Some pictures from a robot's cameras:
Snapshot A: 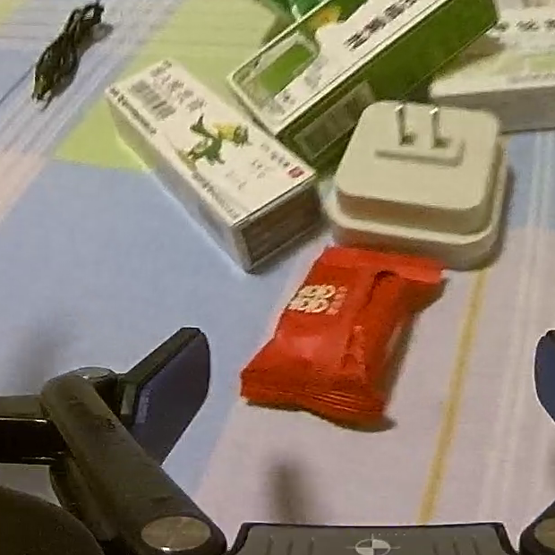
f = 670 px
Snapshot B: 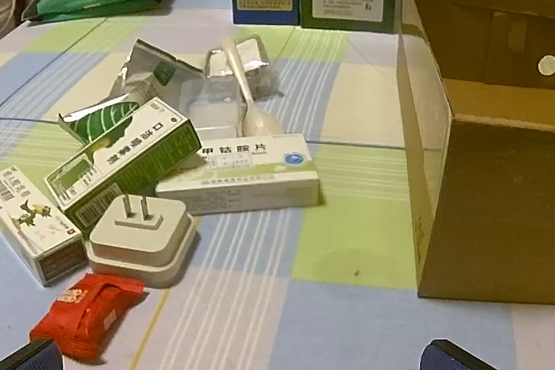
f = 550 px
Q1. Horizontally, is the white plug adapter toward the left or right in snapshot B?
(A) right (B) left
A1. B

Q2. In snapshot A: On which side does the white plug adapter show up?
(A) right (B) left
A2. A

